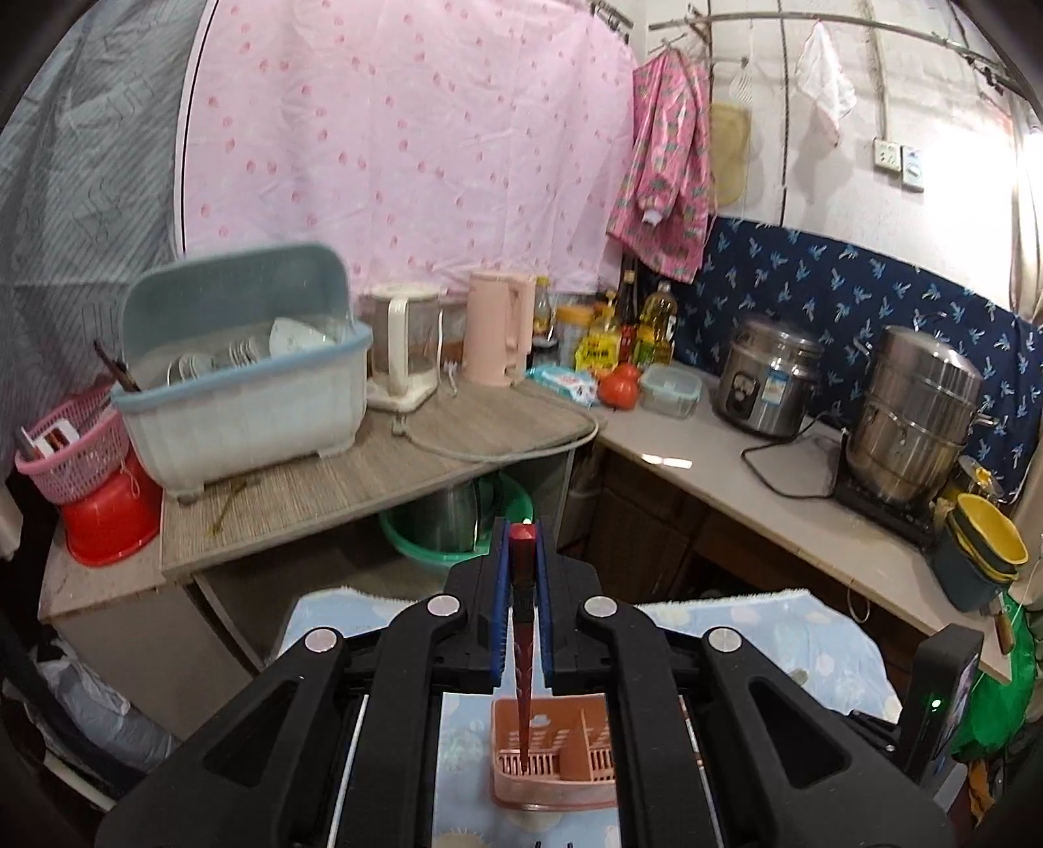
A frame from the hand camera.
With sorted(objs, key=lambda o: -o.x), would the blue-grey dish drainer appear after or before a detection at the image's centre column?

after

If I stand where the camera is, which way do I move my hand to go from the pink jug to the blue-grey dish drainer, left or right?

left

If the kettle and the blue-grey dish drainer were slid sideways until both sat on one line of sight from the camera, which would be hidden behind the other, the kettle or the blue-grey dish drainer?

the kettle

If the two were slid sideways, each keeping its distance from the camera, until they overlapped in the picture, which of the blue-grey dish drainer or the pink jug would be on top?

the blue-grey dish drainer

